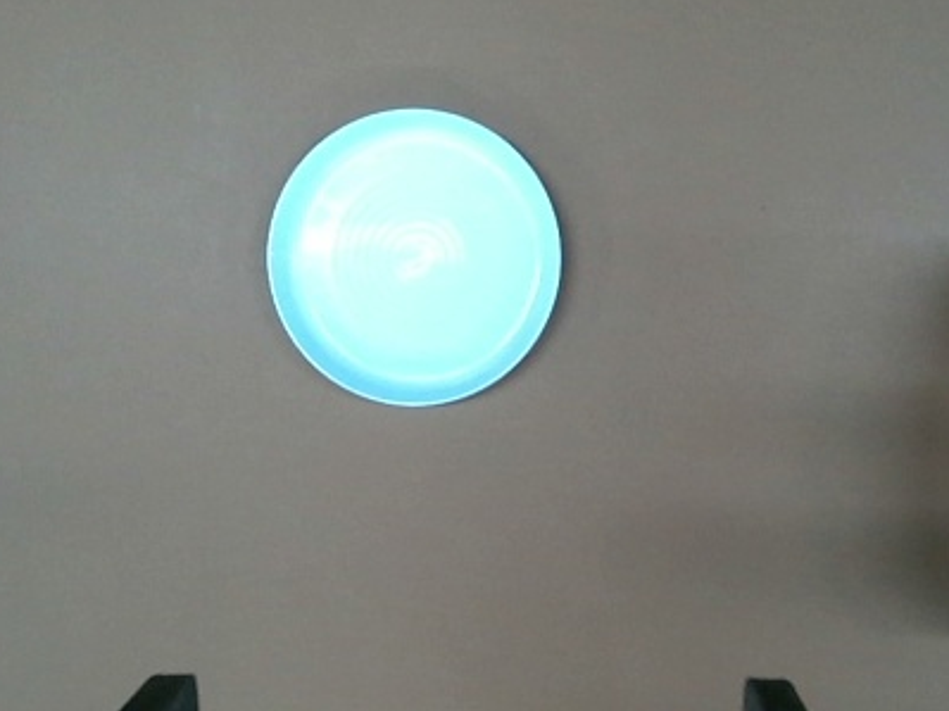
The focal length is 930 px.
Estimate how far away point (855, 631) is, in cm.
60.4
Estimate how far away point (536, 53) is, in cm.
58.2
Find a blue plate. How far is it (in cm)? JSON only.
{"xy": [412, 238], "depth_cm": 58.7}
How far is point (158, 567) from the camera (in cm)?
61.8
